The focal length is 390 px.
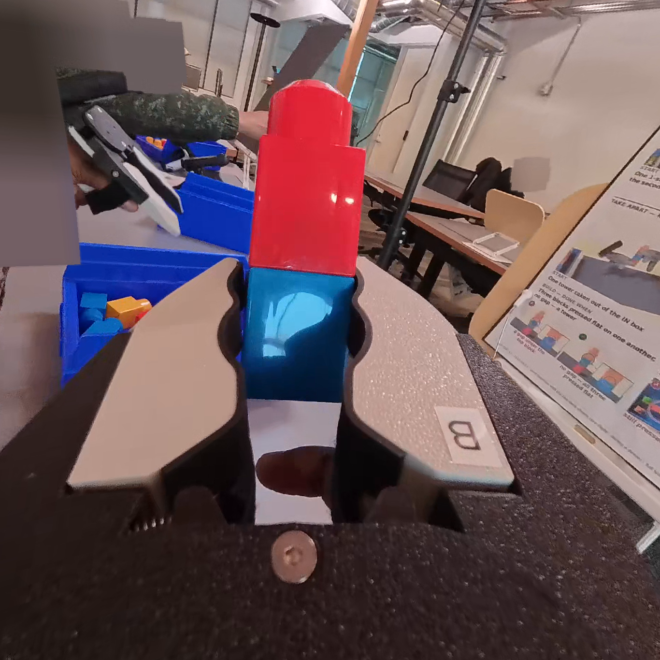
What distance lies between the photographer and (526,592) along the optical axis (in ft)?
0.175

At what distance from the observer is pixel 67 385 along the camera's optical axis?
0.076 m

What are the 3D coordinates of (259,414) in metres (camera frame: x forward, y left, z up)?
(0.491, 0.090, -0.100)

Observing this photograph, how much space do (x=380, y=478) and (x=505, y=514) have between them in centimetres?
2.0

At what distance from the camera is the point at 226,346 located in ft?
0.301

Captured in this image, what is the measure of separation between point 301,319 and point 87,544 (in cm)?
7.3

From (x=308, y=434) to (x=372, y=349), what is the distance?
16.63 inches

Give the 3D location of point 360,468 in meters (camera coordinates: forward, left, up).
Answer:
(0.077, -0.005, -0.025)

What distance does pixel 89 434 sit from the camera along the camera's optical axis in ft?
0.224

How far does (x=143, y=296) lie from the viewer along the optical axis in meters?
0.573

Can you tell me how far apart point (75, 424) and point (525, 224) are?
2103 millimetres

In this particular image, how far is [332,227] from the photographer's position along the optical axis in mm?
111

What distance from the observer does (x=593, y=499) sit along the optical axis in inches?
2.67

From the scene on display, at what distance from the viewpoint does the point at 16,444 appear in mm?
66

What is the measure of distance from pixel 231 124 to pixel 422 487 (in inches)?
27.62

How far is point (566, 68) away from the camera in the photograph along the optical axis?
4.499m

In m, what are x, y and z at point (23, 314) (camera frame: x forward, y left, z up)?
(0.485, 0.407, 0.022)

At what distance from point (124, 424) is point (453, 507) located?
0.188 feet
